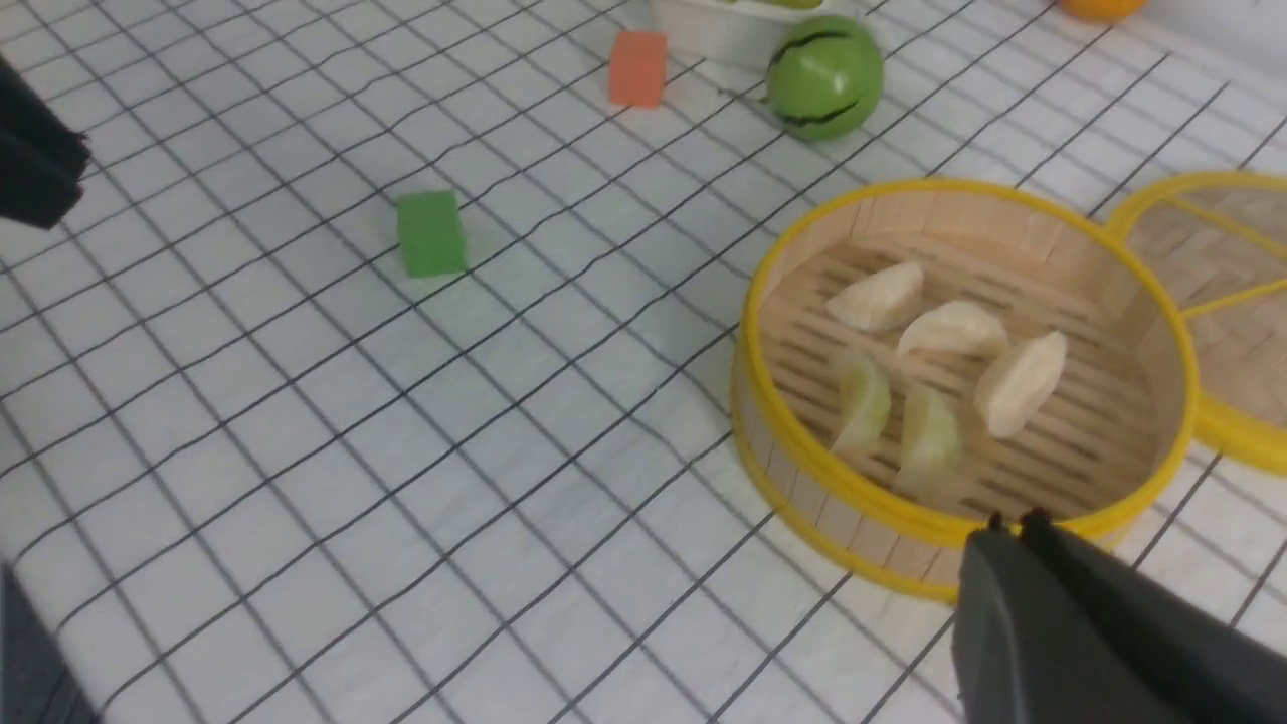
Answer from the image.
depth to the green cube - 53.1 centimetres
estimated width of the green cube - 3.6 centimetres
